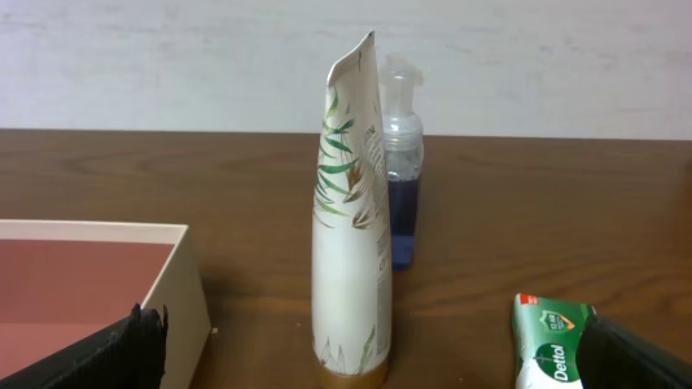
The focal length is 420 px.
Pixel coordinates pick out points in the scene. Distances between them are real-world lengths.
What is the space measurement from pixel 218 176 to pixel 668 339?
0.46 metres

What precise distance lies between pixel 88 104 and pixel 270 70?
0.26m

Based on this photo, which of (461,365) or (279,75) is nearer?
(461,365)

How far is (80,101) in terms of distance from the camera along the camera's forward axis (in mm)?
590

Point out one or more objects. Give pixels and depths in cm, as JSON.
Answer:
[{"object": "white tube", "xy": [351, 221], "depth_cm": 19.9}]

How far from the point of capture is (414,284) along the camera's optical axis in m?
0.35

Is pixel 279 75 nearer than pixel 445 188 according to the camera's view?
No

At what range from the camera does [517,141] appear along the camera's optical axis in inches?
23.59

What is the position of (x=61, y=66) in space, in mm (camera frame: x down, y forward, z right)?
(-167, 565, -370)

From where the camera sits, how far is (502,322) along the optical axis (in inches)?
12.41

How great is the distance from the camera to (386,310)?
23.9 cm

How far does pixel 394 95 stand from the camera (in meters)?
0.33

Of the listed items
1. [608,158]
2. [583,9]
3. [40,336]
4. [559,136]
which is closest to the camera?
[40,336]

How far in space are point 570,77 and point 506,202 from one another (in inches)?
9.51

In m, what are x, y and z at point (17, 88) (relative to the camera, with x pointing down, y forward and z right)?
(-0.141, 0.581, -0.437)

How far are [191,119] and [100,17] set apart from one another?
15.9cm

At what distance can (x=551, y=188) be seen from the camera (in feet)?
1.60

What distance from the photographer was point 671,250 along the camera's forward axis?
1.273 feet
